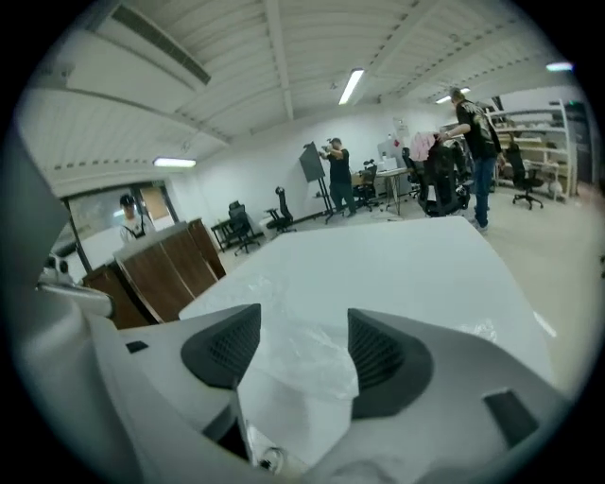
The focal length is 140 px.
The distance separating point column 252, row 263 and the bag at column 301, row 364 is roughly 0.45m.
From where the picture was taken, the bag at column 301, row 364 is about 0.17m away.
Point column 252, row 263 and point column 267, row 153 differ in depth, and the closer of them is point column 252, row 263.
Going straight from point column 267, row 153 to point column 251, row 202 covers 1.39m.
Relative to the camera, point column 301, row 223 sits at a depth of 3.82m.
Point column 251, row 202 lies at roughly 3.75m from the camera.
